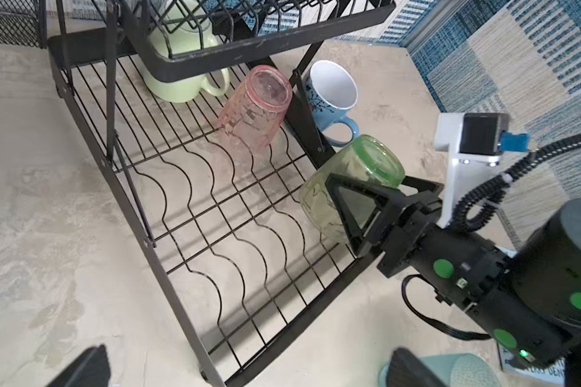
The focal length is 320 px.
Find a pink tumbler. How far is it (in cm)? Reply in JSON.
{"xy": [251, 118], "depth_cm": 40.8}
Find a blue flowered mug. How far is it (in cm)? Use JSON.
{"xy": [331, 90], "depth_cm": 49.6}
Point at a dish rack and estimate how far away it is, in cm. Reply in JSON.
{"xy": [247, 268], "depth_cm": 41.0}
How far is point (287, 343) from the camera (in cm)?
33.0
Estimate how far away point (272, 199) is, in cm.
45.9
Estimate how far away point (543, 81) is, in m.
0.615
